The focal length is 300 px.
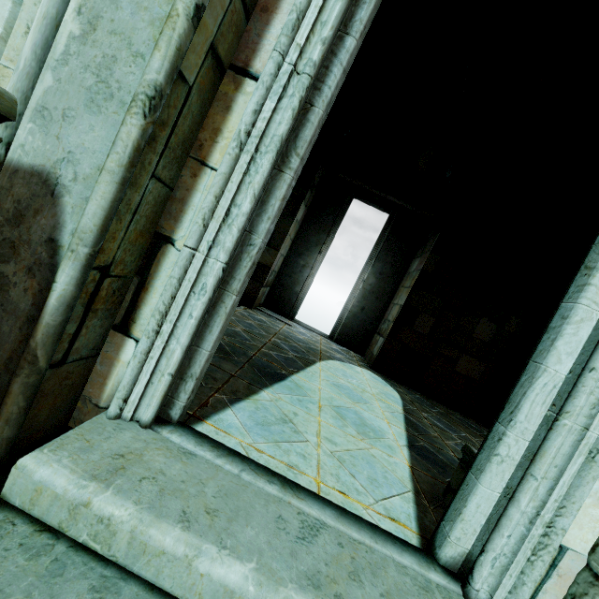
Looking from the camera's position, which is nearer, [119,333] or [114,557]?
[114,557]

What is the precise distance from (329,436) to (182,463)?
5.02 feet

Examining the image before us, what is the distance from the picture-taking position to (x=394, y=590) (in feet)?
4.28

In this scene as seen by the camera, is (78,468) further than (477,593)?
No

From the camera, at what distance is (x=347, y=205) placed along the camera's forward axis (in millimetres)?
8086

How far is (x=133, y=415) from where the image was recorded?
1.53 meters

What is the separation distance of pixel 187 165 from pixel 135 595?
1766 millimetres

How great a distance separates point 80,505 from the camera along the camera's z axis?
108cm

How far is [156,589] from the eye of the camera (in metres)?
1.08

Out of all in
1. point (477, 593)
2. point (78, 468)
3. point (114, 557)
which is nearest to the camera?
point (114, 557)

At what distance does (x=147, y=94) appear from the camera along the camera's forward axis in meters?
1.10

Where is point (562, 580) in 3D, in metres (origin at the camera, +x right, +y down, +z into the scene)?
(1.26, 1.35, 1.43)

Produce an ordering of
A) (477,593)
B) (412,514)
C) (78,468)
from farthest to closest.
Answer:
1. (412,514)
2. (477,593)
3. (78,468)

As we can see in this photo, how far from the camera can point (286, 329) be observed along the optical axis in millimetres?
6633

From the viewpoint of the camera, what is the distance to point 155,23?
113 centimetres

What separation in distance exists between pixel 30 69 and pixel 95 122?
31cm

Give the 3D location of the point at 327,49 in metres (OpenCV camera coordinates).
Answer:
(0.13, -1.19, 1.43)

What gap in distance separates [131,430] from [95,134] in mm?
1326

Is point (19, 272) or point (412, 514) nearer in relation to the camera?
point (19, 272)

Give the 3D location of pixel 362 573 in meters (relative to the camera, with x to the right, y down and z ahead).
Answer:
(0.28, 1.20, 1.31)

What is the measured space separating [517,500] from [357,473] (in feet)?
3.63

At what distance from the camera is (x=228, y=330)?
4.38 meters

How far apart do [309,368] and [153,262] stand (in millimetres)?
3303
